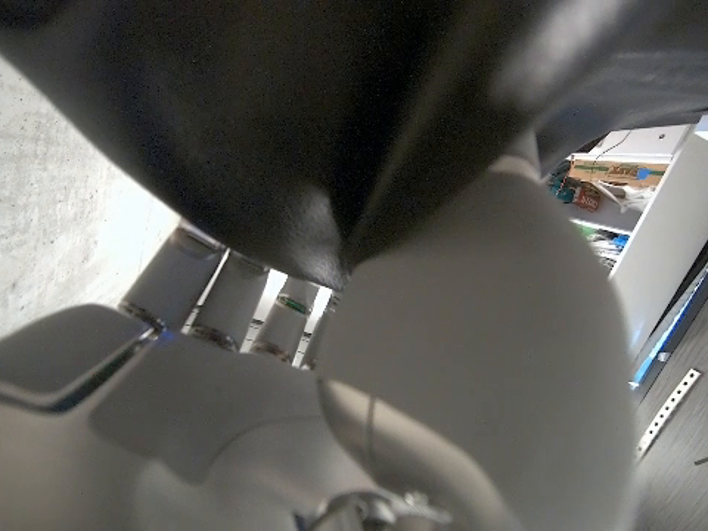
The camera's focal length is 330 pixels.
(1) Could you figure out which of the surface at <651, 375> and the surface at <47, 173> is farther away?
Solution: the surface at <651, 375>
(2) Could you figure out which of the surface at <108, 179> and the surface at <640, 373> is farther away?
Solution: the surface at <640, 373>
(3) For this image, determine the depth of the surface at <667, 306>. Give it in metres. No need to be exact.
Solution: 1.7 metres
(4) Kindly provide the distance between the surface at <614, 145> and the surface at <667, 306>. Give it in metres. No need to be exact.
Solution: 0.8 metres
(5) Guess how far the surface at <646, 300> is from the lens. Give it in metres. No need to be exact.
Solution: 1.7 metres
